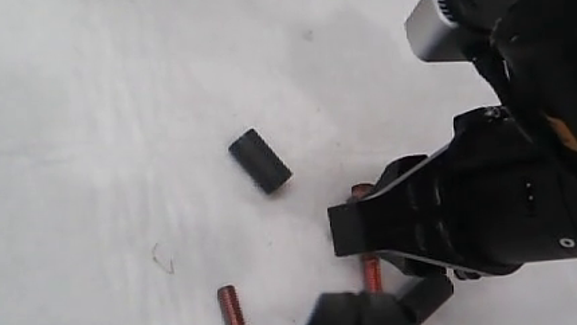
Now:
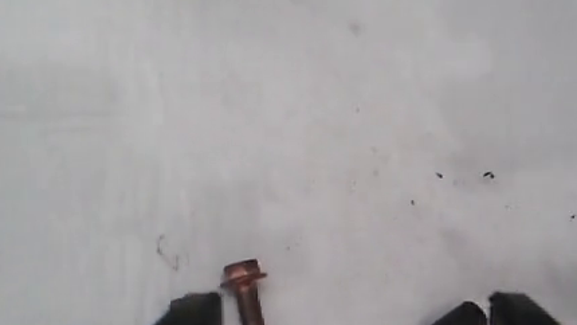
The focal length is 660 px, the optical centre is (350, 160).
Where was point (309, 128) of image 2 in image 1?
[275, 131]
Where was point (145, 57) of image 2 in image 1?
[119, 84]
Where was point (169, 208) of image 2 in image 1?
[158, 220]
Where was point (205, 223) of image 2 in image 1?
[192, 229]
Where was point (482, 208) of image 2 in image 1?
hidden
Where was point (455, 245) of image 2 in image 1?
hidden
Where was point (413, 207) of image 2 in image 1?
hidden
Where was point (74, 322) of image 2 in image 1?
out of view
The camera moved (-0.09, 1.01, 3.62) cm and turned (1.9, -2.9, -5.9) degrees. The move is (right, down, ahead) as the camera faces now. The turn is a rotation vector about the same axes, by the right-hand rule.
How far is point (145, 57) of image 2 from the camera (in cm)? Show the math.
Same point in image 1: (119, 84)
Lens distortion: small
With the camera's turn undone = (119, 84) rotated by (-1.9, 2.9, 5.9) degrees = (164, 86)
Disparity in y = 86 - 57 = 29 px
Pixels from centre = 86 - 160 = -74 px
Depth = (focal length × move down - pixels from centre × move ahead) / disparity = (660 × 1.01 - (-74) × 3.62) / 29 = (666.6 - (-267.88)) / 29 = 934.48 / 29 = 32.2 cm
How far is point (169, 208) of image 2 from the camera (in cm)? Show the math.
Same point in image 1: (158, 220)
Lens distortion: small
With the camera's turn undone = (158, 220) rotated by (-1.9, 2.9, 5.9) degrees = (187, 223)
Disparity in x = 187 - 169 = 18 px
Pixels from centre = 187 - 350 = -163 px
Depth = (focal length × move right - pixels from centre × move ahead) / disparity = (660 × (-0.09) - (-163) × 3.62) / 18 = (-59.4 - (-590.06)) / 18 = 530.66 / 18 = 29.5 cm
